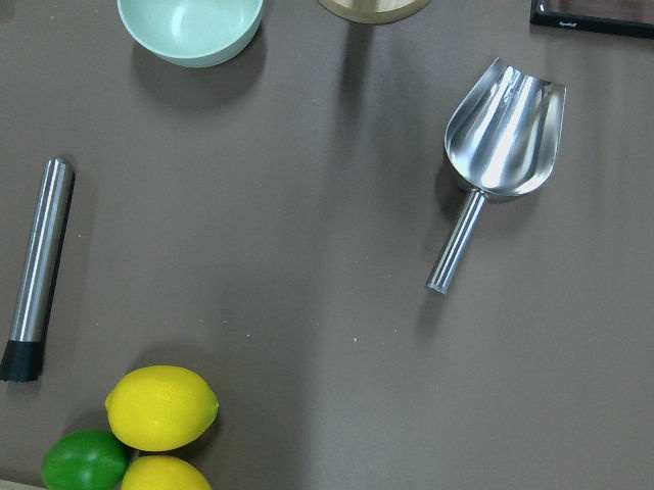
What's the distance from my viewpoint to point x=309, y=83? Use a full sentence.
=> Measured from the camera, point x=309, y=83 is 18.3in away.
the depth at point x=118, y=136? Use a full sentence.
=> The depth at point x=118, y=136 is 18.3in.
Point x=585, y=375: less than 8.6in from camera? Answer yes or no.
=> No
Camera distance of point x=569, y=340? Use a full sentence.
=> Point x=569, y=340 lies at roughly 16.5in from the camera.
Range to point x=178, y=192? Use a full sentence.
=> Point x=178, y=192 sits 17.9in from the camera.
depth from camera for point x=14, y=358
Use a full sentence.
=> By my estimate, point x=14, y=358 is 16.3in from the camera.
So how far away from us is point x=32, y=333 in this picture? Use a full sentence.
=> Looking through the camera, point x=32, y=333 is about 16.6in away.
